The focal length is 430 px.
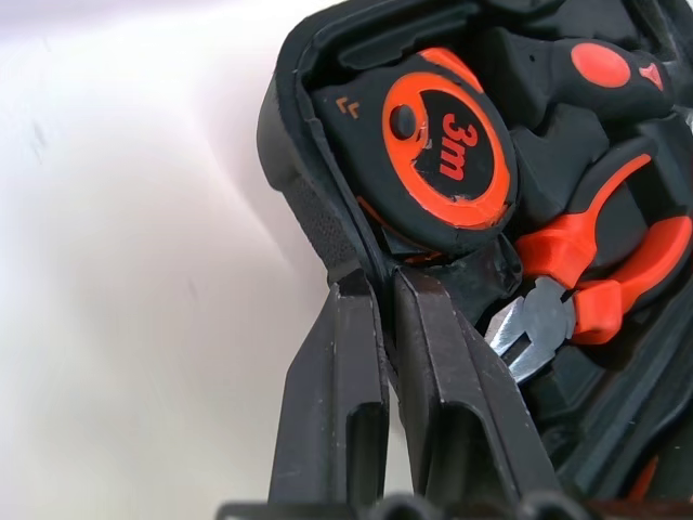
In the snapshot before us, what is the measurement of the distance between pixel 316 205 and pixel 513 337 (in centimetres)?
5.5

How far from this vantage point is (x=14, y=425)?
106mm

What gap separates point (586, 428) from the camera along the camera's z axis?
0.10 m

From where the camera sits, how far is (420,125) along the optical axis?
0.300 feet

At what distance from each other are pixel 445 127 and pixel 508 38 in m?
0.04

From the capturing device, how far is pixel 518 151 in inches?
4.31

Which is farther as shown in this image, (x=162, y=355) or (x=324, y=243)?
(x=162, y=355)

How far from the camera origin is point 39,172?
0.436 ft

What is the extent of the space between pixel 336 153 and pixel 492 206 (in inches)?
1.53

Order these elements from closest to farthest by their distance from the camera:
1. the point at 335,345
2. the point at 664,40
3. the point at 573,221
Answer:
the point at 335,345, the point at 573,221, the point at 664,40

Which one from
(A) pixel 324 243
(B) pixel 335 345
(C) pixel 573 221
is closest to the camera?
(B) pixel 335 345

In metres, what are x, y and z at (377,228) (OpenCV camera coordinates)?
(0.006, -0.007, 0.087)

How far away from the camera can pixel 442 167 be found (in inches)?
3.64

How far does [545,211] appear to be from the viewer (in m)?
0.11

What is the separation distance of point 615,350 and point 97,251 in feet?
0.49

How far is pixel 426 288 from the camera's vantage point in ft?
0.26

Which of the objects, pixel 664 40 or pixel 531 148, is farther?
pixel 664 40

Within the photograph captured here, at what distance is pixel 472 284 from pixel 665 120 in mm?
109

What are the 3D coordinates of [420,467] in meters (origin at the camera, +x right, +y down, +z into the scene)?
(0.011, 0.030, 0.062)

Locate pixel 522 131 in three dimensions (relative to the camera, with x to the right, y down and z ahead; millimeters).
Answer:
(46, -35, 111)

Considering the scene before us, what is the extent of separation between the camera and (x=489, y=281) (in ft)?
0.33

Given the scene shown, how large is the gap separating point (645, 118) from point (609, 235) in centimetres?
4.6

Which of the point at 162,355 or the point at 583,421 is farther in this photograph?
the point at 162,355
